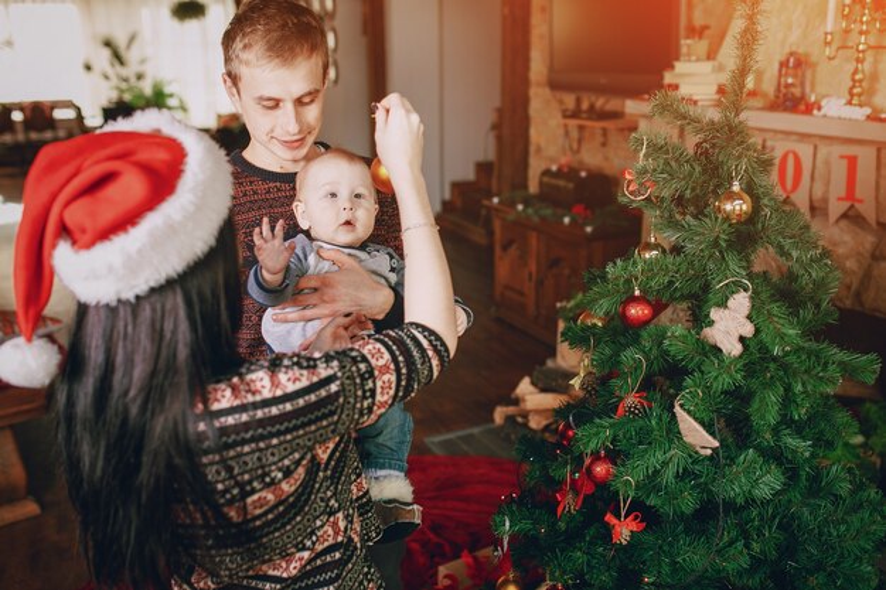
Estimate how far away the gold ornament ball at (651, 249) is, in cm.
161.0
